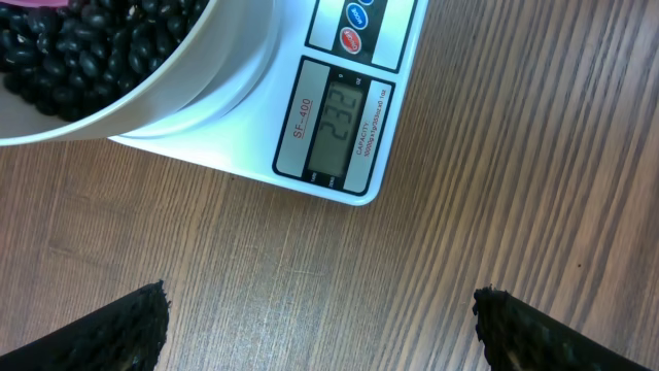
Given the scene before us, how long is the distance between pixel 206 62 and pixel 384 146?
0.342 ft

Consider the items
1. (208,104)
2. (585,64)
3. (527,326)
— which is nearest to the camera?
(527,326)

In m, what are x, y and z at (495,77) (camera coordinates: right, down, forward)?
(0.101, -0.067, 0.204)

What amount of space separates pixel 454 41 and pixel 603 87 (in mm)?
96

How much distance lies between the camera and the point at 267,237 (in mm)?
207

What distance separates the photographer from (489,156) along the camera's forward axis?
20.4 cm

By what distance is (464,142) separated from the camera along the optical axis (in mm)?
204

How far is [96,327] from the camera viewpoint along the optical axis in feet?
0.22

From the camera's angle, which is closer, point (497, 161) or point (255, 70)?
point (255, 70)

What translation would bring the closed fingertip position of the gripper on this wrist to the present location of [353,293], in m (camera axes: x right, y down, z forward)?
(0.015, 0.032, 0.111)

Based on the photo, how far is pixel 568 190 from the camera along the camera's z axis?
0.20 m

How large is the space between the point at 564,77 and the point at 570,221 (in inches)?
3.47

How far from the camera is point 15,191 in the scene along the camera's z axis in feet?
0.69

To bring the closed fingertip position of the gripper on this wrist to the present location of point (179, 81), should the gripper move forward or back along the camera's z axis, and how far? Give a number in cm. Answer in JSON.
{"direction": "forward", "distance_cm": 2.1}

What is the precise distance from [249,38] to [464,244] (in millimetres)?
170

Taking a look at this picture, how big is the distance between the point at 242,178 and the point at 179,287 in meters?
0.08

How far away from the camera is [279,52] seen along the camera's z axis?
0.604 ft

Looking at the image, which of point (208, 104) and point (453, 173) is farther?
point (453, 173)

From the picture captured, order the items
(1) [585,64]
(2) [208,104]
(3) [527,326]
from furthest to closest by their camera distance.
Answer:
1. (1) [585,64]
2. (2) [208,104]
3. (3) [527,326]

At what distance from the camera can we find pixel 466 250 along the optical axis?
0.20 metres

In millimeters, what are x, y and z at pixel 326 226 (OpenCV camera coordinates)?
(-2, 24, 206)

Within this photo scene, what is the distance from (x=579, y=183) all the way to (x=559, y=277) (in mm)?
59

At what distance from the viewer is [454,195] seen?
205 mm

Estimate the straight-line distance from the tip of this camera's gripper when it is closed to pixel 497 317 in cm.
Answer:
4.6

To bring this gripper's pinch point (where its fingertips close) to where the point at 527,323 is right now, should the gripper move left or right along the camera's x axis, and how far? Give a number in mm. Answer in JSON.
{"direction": "right", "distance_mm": 46}

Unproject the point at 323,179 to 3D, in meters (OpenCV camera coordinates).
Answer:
(-0.004, -0.004, 0.189)
